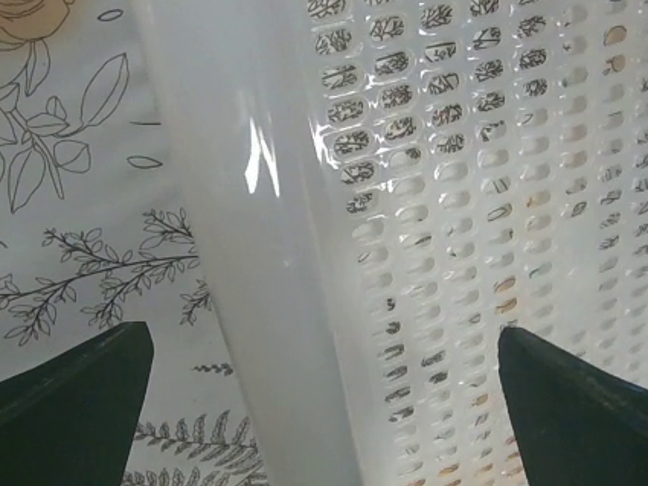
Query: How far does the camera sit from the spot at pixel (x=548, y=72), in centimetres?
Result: 20 centimetres or so.
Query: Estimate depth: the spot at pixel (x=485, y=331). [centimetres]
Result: Maybe 23 centimetres.
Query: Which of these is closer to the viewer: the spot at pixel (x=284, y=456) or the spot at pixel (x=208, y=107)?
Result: Closer: the spot at pixel (x=208, y=107)
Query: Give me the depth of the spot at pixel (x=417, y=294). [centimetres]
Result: That's 21 centimetres.
